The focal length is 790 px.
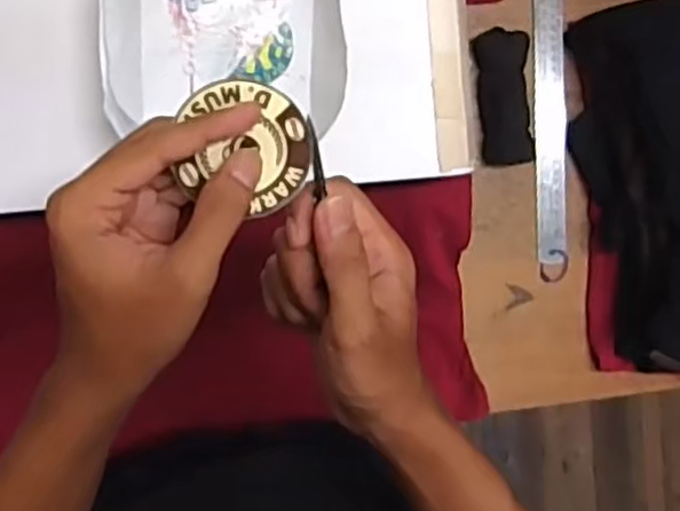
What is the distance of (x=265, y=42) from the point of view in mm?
562

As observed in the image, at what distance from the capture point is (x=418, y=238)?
26.84 inches

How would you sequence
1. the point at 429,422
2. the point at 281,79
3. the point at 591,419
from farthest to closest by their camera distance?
1. the point at 591,419
2. the point at 281,79
3. the point at 429,422

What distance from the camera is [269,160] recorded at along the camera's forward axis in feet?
1.194

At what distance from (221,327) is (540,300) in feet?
1.018

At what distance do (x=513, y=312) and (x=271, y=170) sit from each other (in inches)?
18.28

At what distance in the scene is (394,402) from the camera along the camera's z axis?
1.296 feet

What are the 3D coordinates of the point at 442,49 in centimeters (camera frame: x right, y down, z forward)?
(7.7, -15.3, 58.3)

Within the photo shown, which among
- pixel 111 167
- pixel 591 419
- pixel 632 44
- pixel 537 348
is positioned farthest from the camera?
pixel 591 419

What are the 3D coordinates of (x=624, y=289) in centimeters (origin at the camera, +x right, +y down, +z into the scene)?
(27.2, 3.2, 76.0)

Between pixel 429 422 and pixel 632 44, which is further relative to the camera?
pixel 632 44

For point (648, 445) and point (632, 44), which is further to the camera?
point (648, 445)

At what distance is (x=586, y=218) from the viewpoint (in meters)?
0.777

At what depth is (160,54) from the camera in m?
0.549

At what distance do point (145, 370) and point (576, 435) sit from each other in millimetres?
1415

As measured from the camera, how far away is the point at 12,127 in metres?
0.559

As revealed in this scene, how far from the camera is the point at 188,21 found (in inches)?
21.69

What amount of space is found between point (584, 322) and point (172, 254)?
54.5 cm

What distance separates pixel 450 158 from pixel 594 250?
26.0 cm

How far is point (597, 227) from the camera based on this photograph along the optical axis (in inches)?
30.42

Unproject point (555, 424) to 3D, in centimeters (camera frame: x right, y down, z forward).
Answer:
(43.3, 33.7, 161.0)

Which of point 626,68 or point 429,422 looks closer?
point 429,422

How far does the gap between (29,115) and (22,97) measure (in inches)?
0.51
